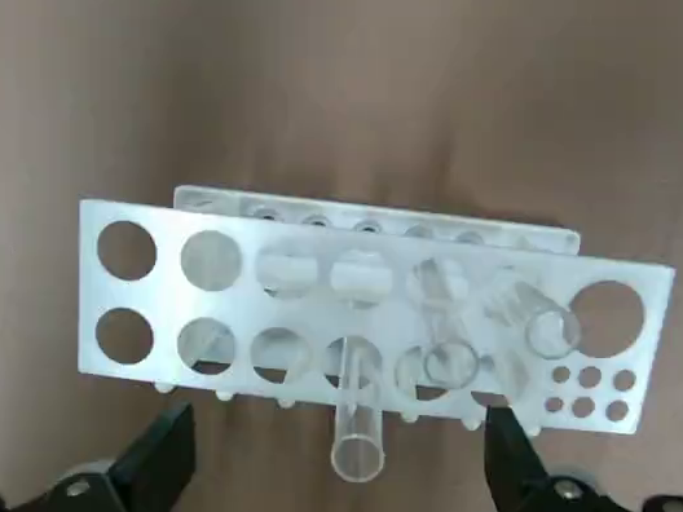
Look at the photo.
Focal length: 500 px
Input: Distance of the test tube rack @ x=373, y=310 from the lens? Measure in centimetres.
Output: around 18.5 cm
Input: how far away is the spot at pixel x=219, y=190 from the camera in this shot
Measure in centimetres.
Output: around 27.5 cm
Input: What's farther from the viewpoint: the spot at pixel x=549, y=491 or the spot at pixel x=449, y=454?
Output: the spot at pixel x=449, y=454
